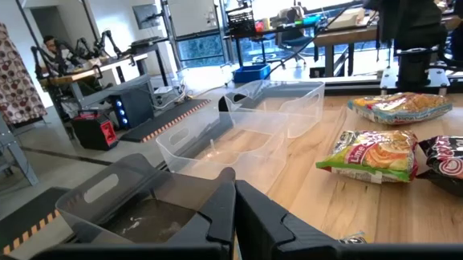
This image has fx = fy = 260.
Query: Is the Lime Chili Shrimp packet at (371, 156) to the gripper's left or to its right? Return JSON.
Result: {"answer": "right"}
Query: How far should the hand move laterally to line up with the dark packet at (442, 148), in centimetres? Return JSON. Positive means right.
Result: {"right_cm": 27.3}
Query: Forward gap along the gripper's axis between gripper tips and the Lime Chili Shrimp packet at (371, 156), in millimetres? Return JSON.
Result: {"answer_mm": 222}
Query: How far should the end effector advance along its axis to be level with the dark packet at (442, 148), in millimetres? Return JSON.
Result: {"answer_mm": 197}
